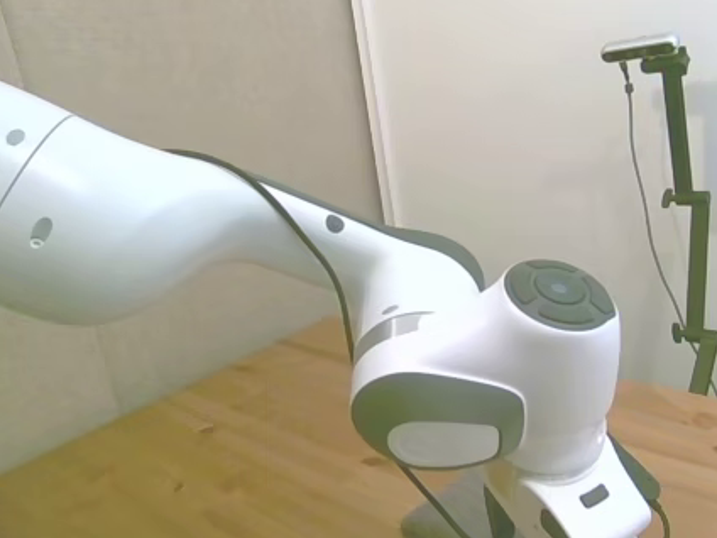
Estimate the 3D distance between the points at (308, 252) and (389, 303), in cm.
7.2
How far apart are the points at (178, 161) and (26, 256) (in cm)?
10.3
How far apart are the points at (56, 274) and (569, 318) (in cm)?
27.2
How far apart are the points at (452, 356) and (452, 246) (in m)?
0.124
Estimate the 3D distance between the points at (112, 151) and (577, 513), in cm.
36.3
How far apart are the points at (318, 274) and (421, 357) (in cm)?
12.4
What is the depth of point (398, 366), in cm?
40.4
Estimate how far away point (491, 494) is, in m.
0.601
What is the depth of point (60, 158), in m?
0.328
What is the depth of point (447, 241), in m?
0.509
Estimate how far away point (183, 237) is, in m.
0.368
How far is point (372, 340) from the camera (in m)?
0.433
